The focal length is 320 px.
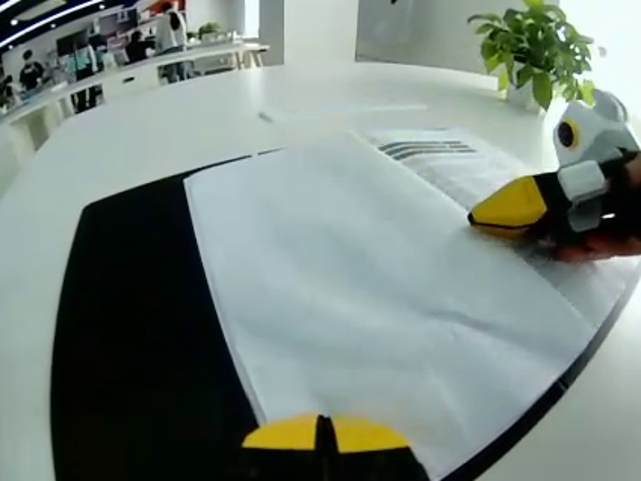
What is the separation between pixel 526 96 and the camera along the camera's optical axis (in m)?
0.644

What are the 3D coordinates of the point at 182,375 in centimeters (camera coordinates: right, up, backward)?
(-6.6, -6.3, -13.1)

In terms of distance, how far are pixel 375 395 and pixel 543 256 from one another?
0.531ft

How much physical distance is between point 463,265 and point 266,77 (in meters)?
0.729

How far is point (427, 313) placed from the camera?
15.8cm

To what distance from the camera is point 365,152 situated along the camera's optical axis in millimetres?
307

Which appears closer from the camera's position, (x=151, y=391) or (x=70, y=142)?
(x=151, y=391)

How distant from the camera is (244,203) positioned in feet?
0.802

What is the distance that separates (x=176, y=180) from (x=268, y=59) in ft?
9.553

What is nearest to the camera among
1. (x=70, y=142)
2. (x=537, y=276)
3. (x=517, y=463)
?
(x=517, y=463)

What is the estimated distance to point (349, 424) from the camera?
9.3 cm

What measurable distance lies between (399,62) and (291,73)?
2.686 meters

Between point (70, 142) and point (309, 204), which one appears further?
point (70, 142)

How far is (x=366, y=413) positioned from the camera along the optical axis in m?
0.118

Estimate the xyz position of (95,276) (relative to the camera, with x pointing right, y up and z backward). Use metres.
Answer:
(-0.157, -0.021, -0.183)

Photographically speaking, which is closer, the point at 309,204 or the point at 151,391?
the point at 151,391

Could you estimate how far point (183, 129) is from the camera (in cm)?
41.1

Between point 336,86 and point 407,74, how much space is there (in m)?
0.385

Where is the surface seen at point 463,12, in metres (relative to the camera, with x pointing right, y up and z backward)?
(1.207, 2.010, -2.037)

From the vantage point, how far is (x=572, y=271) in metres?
0.177

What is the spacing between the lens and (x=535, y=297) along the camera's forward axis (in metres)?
0.161

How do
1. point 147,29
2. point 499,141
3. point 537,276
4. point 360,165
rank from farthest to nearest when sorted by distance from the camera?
point 147,29, point 499,141, point 360,165, point 537,276

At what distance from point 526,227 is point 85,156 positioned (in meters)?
0.542
